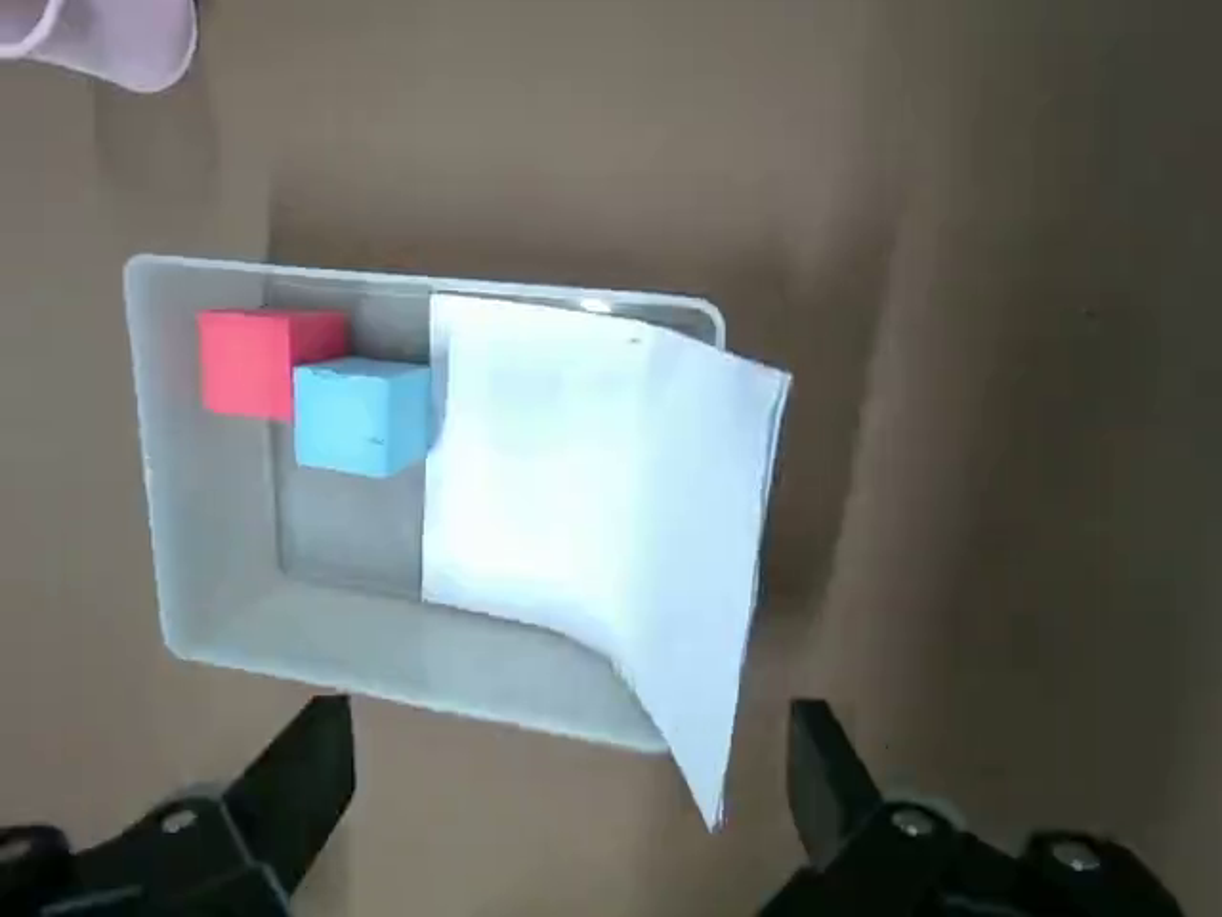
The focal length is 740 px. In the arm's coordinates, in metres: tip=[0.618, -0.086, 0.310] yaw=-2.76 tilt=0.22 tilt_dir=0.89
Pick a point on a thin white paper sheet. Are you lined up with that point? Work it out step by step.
Thin white paper sheet: at (554, 476)
Spot straight below the gripper: (688, 471)
Offset right in the image ~ -0.095 m
Offset up in the image ~ -0.028 m
Image right, in the arm's axes = (cos(yaw), sin(yaw)) = (cos(-2.76), sin(-2.76)) = (-0.928, -0.372)
Image up, in the arm's axes = (-sin(yaw), cos(yaw)) = (0.372, -0.928)
Move = offset right * image right + offset up * image up = -0.095 * (-0.928, -0.372) + (-0.028) * (0.372, -0.928) = (0.078, 0.061) m
Target = tip + move = (0.618, -0.086) + (0.078, 0.061) = (0.696, -0.025) m
Length of the move = sqrt(0.078**2 + 0.061**2) = 0.099 m
Lined up (within 0.02 m)? 0.099 >= 0.02, so no
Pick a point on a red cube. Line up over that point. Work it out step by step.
Red cube: at (268, 362)
Spot straight below the gripper: (688, 471)
Offset right in the image ~ -0.250 m
Offset up in the image ~ 0.049 m
Image right, in the arm's axes = (cos(yaw), sin(yaw)) = (cos(-2.76), sin(-2.76)) = (-0.928, -0.372)
Image up, in the arm's axes = (-sin(yaw), cos(yaw)) = (0.372, -0.928)
Move = offset right * image right + offset up * image up = -0.250 * (-0.928, -0.372) + 0.049 * (0.372, -0.928) = (0.250, 0.048) m
Target = tip + move = (0.618, -0.086) + (0.250, 0.048) = (0.868, -0.038) m
Length of the move = sqrt(0.250**2 + 0.048**2) = 0.255 m
Lined up to begin with (within 0.02 m)? 0.255 >= 0.02, so no
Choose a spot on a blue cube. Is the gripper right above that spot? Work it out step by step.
Blue cube: at (361, 415)
Spot straight below the gripper: (688, 471)
Offset right in the image ~ -0.193 m
Offset up in the image ~ 0.018 m
Image right, in the arm's axes = (cos(yaw), sin(yaw)) = (cos(-2.76), sin(-2.76)) = (-0.928, -0.372)
Image up, in the arm's axes = (-sin(yaw), cos(yaw)) = (0.372, -0.928)
Move = offset right * image right + offset up * image up = -0.193 * (-0.928, -0.372) + 0.018 * (0.372, -0.928) = (0.186, 0.055) m
Target = tip + move = (0.618, -0.086) + (0.186, 0.055) = (0.804, -0.031) m
Length of the move = sqrt(0.186**2 + 0.055**2) = 0.194 m
Lined up (within 0.02 m)? 0.194 >= 0.02, so no
